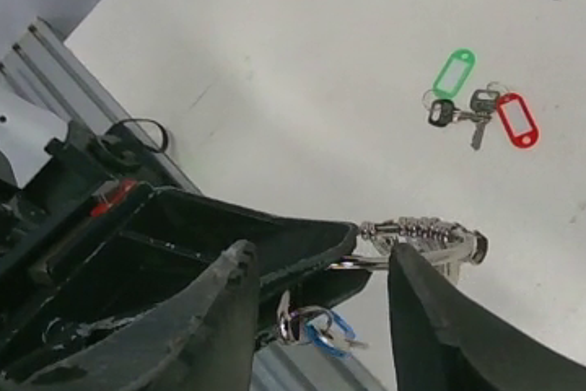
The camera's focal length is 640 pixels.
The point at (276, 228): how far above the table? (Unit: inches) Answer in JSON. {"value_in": 12.2}
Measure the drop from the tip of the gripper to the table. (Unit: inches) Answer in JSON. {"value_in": 13.9}
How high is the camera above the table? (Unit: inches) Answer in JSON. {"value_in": 19.3}
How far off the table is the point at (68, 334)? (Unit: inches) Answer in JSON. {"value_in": 13.7}
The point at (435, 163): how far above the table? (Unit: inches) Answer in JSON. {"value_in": 0.0}
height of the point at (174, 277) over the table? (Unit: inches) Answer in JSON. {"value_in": 12.6}
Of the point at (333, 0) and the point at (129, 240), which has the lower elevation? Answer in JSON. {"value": "point at (333, 0)"}
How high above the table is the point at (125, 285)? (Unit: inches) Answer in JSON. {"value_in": 12.6}
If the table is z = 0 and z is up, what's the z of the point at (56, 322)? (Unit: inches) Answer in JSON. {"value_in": 13.5}
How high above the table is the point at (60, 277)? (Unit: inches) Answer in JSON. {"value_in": 13.3}
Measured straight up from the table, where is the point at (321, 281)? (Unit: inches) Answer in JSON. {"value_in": 12.0}
